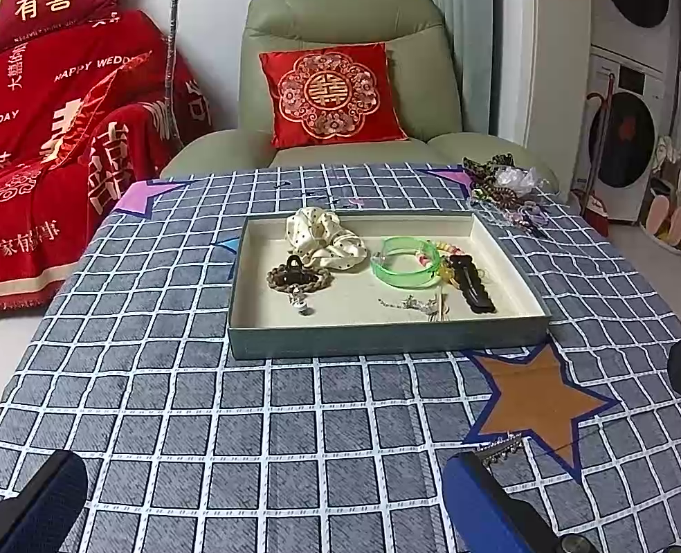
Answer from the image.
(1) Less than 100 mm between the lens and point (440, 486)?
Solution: nope
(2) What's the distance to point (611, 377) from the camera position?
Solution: 348 mm
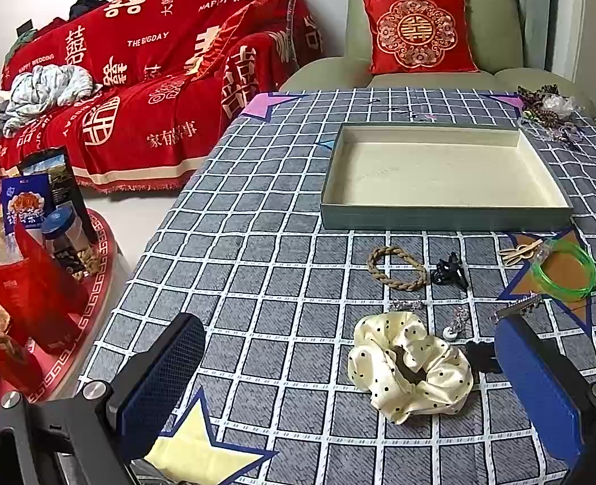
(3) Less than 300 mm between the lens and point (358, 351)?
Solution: yep
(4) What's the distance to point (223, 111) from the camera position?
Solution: 1198 mm
